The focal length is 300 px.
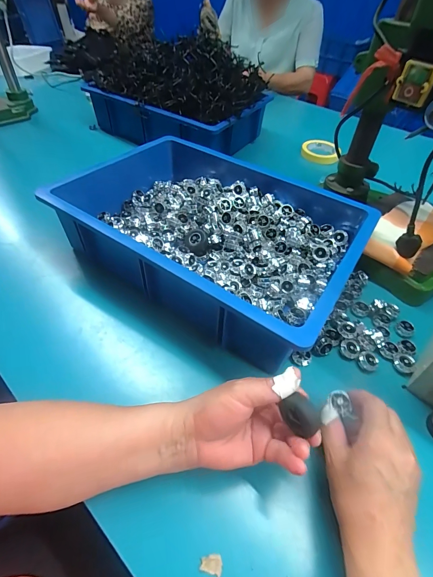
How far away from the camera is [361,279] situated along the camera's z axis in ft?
1.683

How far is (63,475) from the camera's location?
270 millimetres

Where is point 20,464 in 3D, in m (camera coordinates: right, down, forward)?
(-0.164, 0.145, 0.266)

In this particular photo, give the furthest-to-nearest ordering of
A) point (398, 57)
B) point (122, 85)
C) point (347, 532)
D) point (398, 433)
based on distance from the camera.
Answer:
point (122, 85)
point (398, 57)
point (398, 433)
point (347, 532)

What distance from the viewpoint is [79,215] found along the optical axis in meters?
0.429

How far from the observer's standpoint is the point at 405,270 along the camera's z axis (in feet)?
1.592

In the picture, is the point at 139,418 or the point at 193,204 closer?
the point at 139,418

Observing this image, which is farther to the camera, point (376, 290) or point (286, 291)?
point (376, 290)

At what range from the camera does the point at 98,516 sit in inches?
11.49

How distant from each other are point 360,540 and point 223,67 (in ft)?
3.066

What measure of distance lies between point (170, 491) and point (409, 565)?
0.206 m

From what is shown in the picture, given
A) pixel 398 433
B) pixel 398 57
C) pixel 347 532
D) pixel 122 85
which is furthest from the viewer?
pixel 122 85

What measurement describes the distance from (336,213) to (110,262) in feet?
1.290

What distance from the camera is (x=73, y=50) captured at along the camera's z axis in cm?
165.6

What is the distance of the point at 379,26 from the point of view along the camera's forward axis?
0.464 m

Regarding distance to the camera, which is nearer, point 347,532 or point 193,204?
point 347,532

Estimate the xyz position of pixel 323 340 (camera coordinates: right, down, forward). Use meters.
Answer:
(0.143, 0.067, 0.410)

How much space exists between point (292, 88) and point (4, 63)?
1.187 metres

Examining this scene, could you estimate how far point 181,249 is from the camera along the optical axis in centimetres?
51.4

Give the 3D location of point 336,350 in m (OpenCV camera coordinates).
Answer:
(0.168, 0.084, 0.431)

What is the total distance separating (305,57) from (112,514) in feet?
5.507

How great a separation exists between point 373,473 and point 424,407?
0.171 metres

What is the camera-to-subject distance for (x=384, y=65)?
1.459ft
